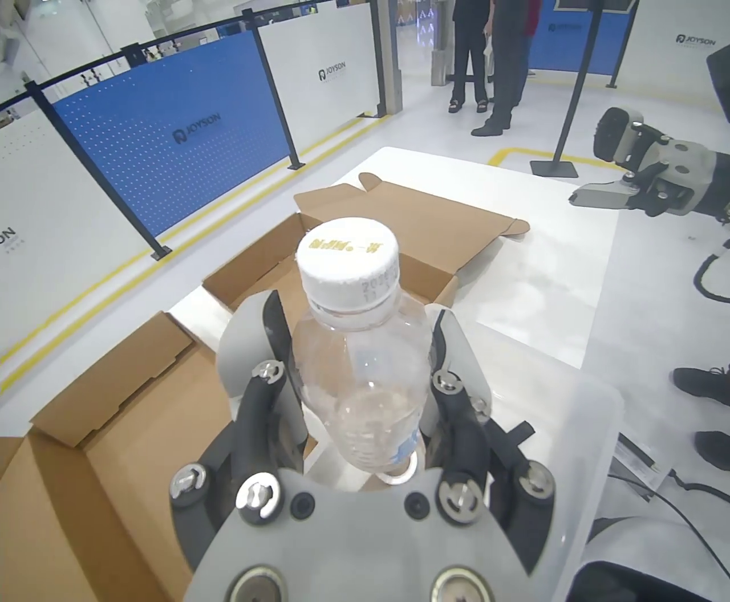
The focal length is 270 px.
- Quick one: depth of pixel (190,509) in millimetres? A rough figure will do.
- 65 mm
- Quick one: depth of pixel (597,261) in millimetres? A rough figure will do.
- 434 mm
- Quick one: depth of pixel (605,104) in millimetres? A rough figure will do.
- 2678 mm
